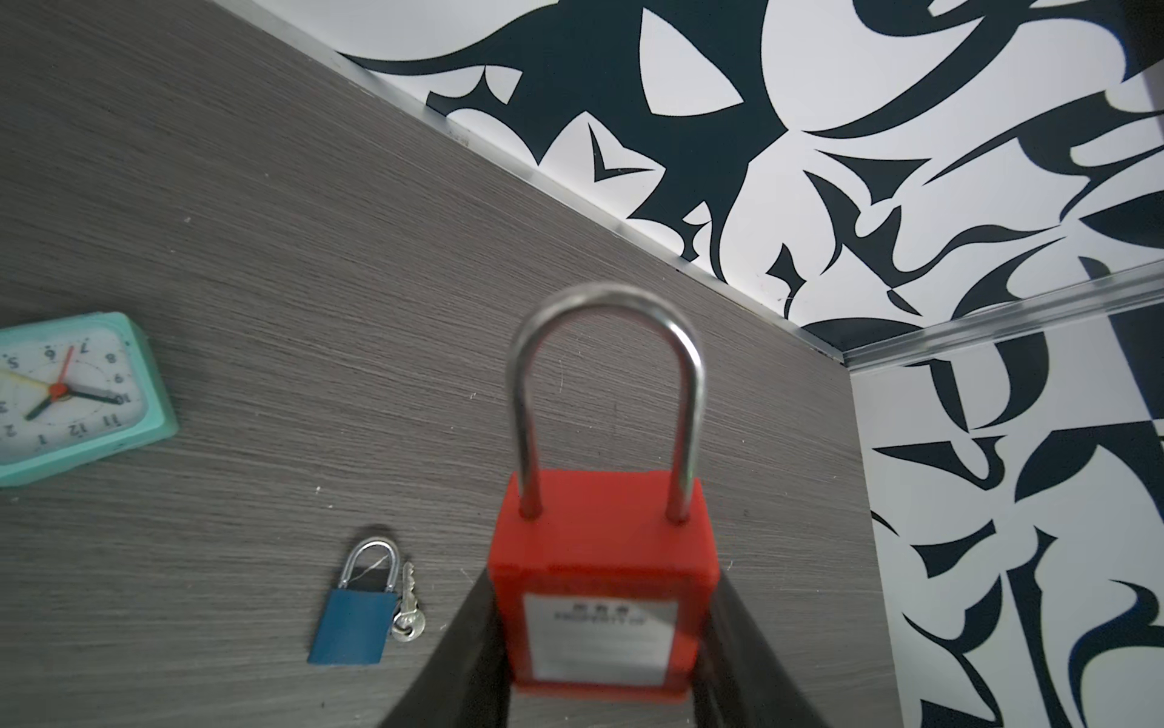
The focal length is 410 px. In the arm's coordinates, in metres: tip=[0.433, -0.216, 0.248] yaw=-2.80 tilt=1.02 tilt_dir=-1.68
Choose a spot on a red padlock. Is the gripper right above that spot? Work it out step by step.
Red padlock: at (604, 565)
Going straight down, the gripper lands at: (593, 583)
Gap right in the image ~ -0.015 m, after correcting for the viewing angle (in raw pixels, the point is right of the landing spot)
Gap up in the image ~ 0.005 m
Image right, in the arm's axes = (cos(yaw), sin(yaw)) = (cos(-2.80), sin(-2.80)) = (-0.942, -0.335)
Image up, in the arm's axes = (-sin(yaw), cos(yaw)) = (0.335, -0.942)
Move = gap right * image right + gap up * image up = -0.015 * (-0.942, -0.335) + 0.005 * (0.335, -0.942) = (0.016, 0.000) m
Target = tip + move = (0.433, -0.216) + (0.016, 0.000) = (0.449, -0.216) m
Length of the move = sqrt(0.016**2 + 0.000**2) = 0.016 m
Lined up (within 0.02 m)? 0.016 < 0.02, so yes
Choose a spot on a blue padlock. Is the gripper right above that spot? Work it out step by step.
Blue padlock: at (357, 613)
Going straight down, the gripper lands at: (593, 583)
Gap right in the image ~ -0.016 m
Gap up in the image ~ -0.028 m
Image right, in the arm's axes = (cos(yaw), sin(yaw)) = (cos(-2.80), sin(-2.80)) = (-0.942, -0.335)
Image up, in the arm's axes = (-sin(yaw), cos(yaw)) = (0.335, -0.942)
Move = gap right * image right + gap up * image up = -0.016 * (-0.942, -0.335) + (-0.028) * (0.335, -0.942) = (0.006, 0.032) m
Target = tip + move = (0.433, -0.216) + (0.006, 0.032) = (0.439, -0.184) m
Length of the move = sqrt(0.006**2 + 0.032**2) = 0.033 m
Lined up (within 0.02 m)? 0.033 >= 0.02, so no
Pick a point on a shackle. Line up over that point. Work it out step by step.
Shackle: at (608, 304)
Going straight down, the gripper lands at: (593, 583)
Gap right in the image ~ -0.030 m, after correcting for the viewing angle (in raw pixels, the point is right of the landing spot)
Gap up in the image ~ 0.037 m
Image right, in the arm's axes = (cos(yaw), sin(yaw)) = (cos(-2.80), sin(-2.80)) = (-0.942, -0.335)
Image up, in the arm's axes = (-sin(yaw), cos(yaw)) = (0.335, -0.942)
Move = gap right * image right + gap up * image up = -0.030 * (-0.942, -0.335) + 0.037 * (0.335, -0.942) = (0.041, -0.025) m
Target = tip + move = (0.433, -0.216) + (0.041, -0.025) = (0.474, -0.241) m
Length of the move = sqrt(0.041**2 + (-0.025)**2) = 0.048 m
Lined up before the move (within 0.02 m)? 0.048 >= 0.02, so no
